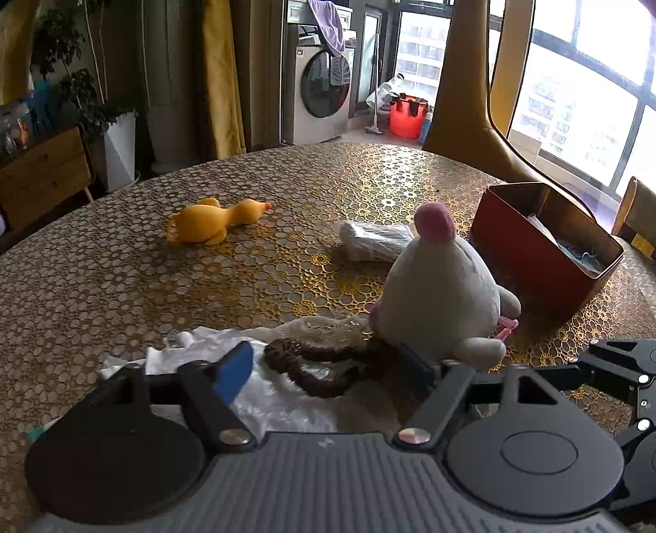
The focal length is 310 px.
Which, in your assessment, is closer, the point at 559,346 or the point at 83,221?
the point at 559,346

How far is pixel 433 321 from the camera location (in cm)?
18.3

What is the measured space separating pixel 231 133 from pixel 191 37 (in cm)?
57.3

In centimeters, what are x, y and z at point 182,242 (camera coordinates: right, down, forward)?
(-15.8, -3.3, 31.2)

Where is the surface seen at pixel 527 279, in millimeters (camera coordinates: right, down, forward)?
(229, 9, 292)

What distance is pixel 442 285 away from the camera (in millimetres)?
182

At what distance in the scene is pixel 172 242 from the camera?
1.027 ft

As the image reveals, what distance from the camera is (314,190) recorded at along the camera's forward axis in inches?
16.14

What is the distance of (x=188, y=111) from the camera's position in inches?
51.01

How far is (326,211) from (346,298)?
5.62 inches

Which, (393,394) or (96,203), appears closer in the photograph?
(393,394)

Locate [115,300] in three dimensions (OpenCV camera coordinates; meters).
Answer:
(-0.203, 0.028, 0.245)

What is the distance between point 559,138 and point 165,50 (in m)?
2.687

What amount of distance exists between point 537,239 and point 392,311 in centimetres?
20.4

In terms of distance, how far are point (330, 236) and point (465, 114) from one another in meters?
0.664

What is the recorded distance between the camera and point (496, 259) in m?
0.324

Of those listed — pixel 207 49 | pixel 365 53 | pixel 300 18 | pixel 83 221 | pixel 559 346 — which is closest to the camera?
pixel 559 346

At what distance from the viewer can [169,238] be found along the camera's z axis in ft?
1.035

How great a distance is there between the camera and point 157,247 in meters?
0.304

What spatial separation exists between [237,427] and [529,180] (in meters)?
0.879

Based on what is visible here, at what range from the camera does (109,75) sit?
3.289ft

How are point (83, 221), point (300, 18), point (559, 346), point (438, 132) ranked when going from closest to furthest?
point (559, 346) < point (83, 221) < point (438, 132) < point (300, 18)

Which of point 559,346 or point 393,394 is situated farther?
point 559,346
